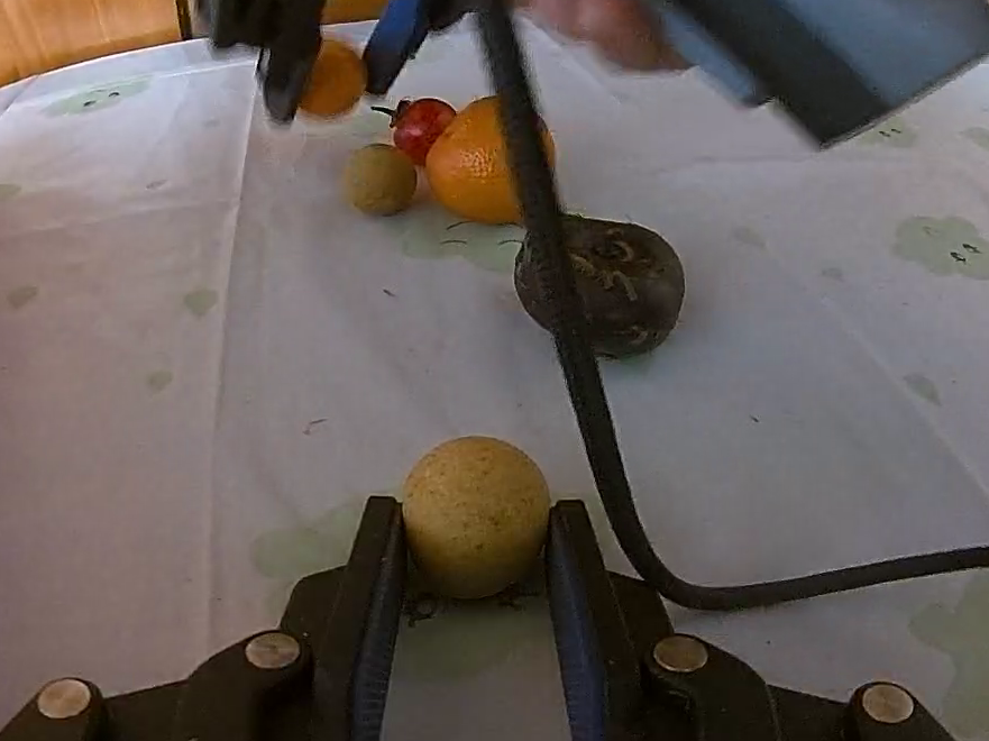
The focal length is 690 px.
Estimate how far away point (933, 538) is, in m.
0.120
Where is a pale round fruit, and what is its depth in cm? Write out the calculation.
Position in the image: (475, 496)
Edge pixels: (476, 437), (476, 597)
Size in pixels = 597 - 437 = 160 px
Actual size ≈ 2.7 cm
Depth = focal length * actual size / size in pixels = 690 * 2.7 / 160 = 11.6 cm
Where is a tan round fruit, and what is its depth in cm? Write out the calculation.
Position in the image: (381, 176)
Edge pixels: (342, 179), (417, 179)
Size in pixels = 417 - 342 = 75 px
Actual size ≈ 2.4 cm
Depth = focal length * actual size / size in pixels = 690 * 2.4 / 75 = 22.1 cm
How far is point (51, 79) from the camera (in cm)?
36.2
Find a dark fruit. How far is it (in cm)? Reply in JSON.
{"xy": [631, 273], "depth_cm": 15.7}
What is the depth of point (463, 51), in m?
0.357
